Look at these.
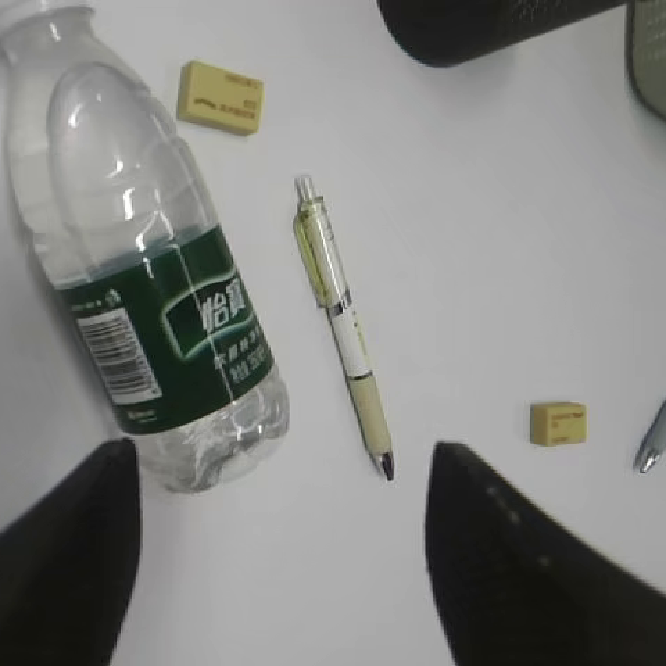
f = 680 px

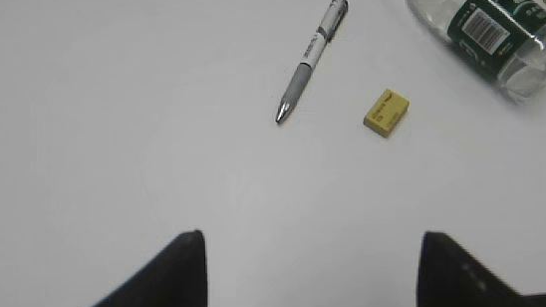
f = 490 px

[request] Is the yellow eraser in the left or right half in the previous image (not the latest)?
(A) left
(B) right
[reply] (A)
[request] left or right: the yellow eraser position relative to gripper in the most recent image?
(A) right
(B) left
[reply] (A)
